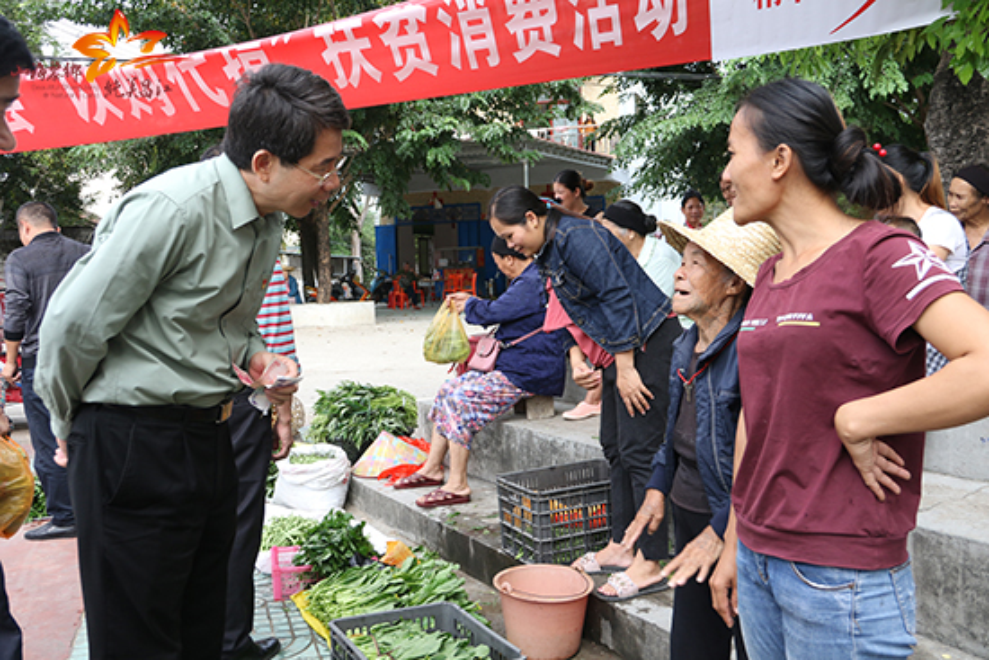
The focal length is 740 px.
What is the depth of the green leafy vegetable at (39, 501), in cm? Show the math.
Edge pixels: (36, 475), (28, 522)
Physical size: about 36.6 cm
Size in pixels = sqrt((36 - 28)^2 + (522 - 475)^2) = 48 px
Distance from the camera = focal length * physical size / size in pixels = 740 * 36.6 / 48 = 564.2 cm
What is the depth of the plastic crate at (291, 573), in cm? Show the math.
Edge pixels: (285, 546), (284, 600)
Physical size: about 29.8 cm
Size in pixels = sqrt((285 - 284)^2 + (600 - 546)^2) = 54 px
Distance from the camera = focal length * physical size / size in pixels = 740 * 29.8 / 54 = 408.4 cm
